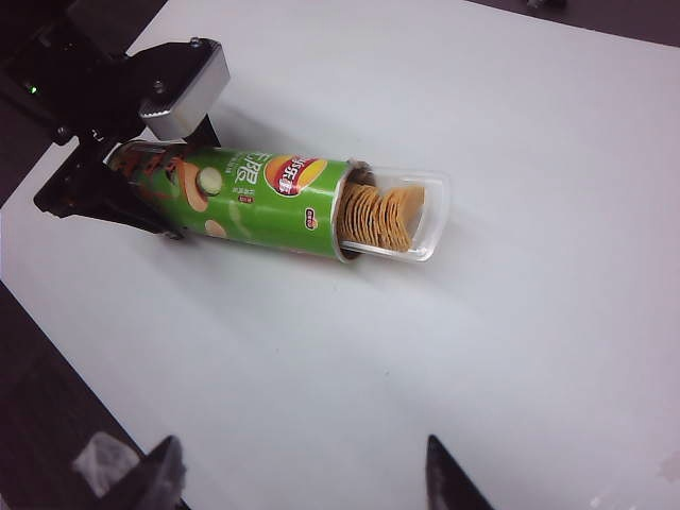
Quick check: if the gripper pushes 20 inches straight ahead, do the fingertips go beyond the chips at pixel (x=377, y=211)? Format: JSON
=> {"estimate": true}
In the picture, would the tub at pixel (x=260, y=197) be moved right or left to get to the chips at pixel (x=377, y=211)? Format: JSON
=> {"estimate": "right"}
